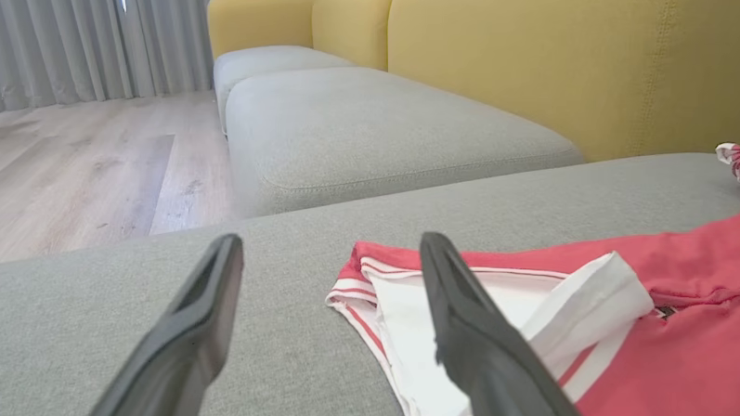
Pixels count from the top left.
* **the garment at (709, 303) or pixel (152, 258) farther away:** Pixel (152, 258)
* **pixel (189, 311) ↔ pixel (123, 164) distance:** 200.0 cm
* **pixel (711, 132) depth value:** 76.3 cm
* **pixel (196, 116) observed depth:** 258.4 cm
